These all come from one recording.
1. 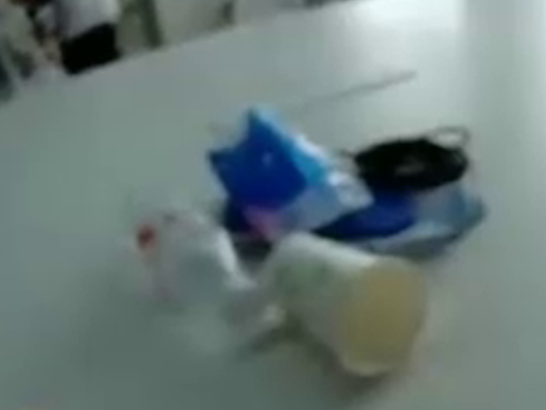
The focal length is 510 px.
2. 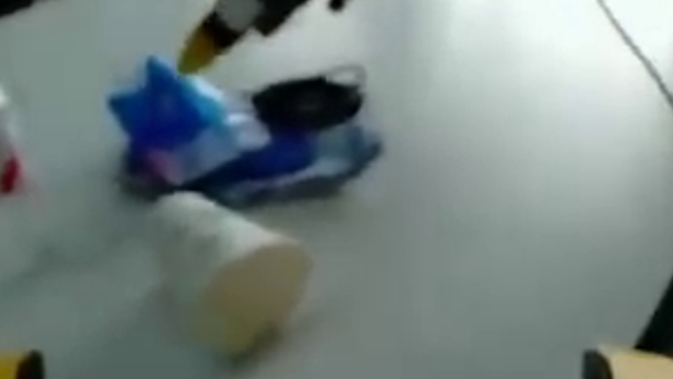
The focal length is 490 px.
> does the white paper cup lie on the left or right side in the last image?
Left
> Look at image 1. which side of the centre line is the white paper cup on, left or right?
Right
